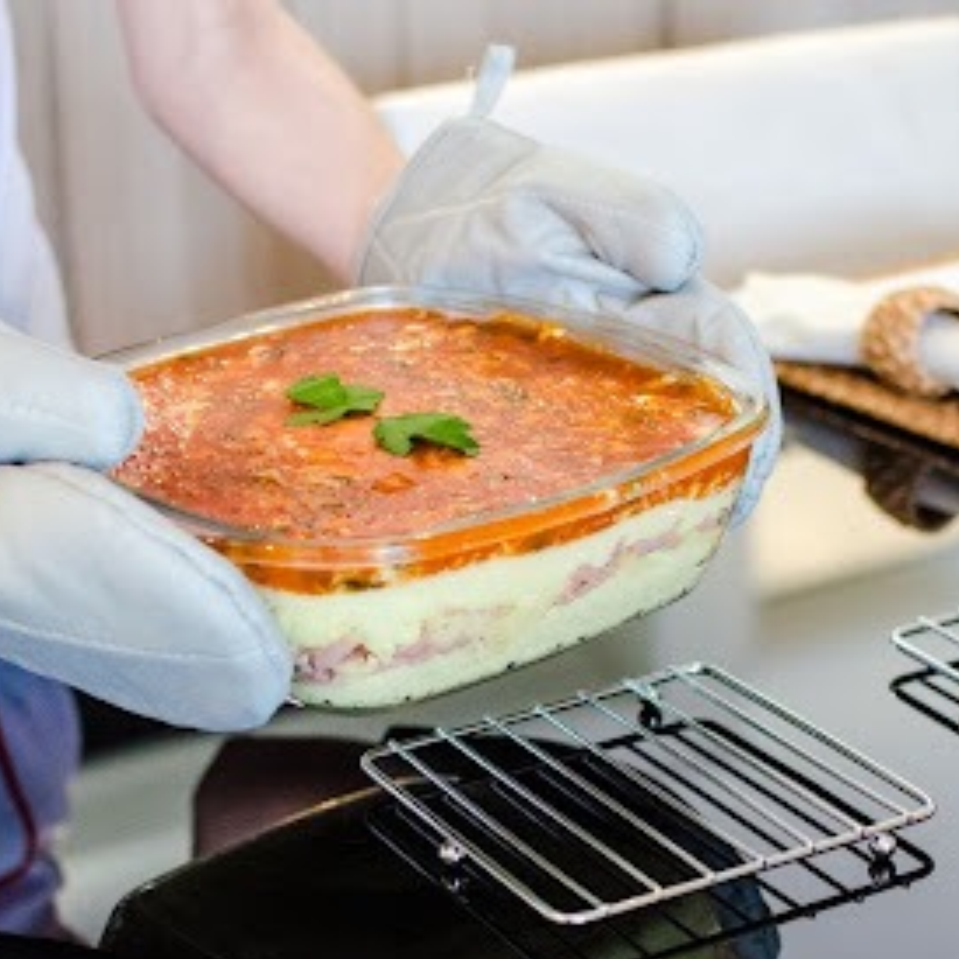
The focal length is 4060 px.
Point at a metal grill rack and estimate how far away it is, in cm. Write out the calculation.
Position in the image: (649, 806)
Edge pixels: (362, 764), (929, 813)
Size in the image = sqrt((929 - 362)^2 + (813 - 764)^2) = 569 px
True size ≈ 23.3 cm
Distance from the camera = focal length * true size / size in the image = 4060 * 23.3 / 569 = 166.3 cm
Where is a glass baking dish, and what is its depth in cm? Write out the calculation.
Position in the image: (442, 512)
Edge pixels: (120, 470), (736, 484)
Size in the image = sqrt((736 - 120)^2 + (484 - 470)^2) = 616 px
True size ≈ 25.7 cm
Distance from the camera = focal length * true size / size in the image = 4060 * 25.7 / 616 = 169.4 cm
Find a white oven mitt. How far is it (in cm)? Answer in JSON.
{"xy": [5, 502], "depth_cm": 157.6}
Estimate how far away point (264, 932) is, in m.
1.59
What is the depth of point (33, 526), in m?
1.56
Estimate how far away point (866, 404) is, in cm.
217.8
